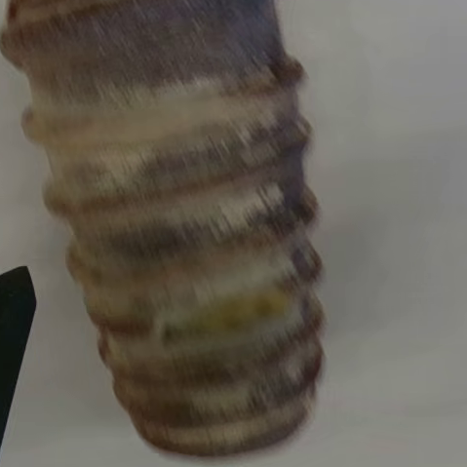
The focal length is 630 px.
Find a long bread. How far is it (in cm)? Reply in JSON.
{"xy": [182, 217], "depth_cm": 14.4}
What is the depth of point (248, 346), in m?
0.164
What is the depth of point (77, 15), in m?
0.128
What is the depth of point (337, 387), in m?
0.228
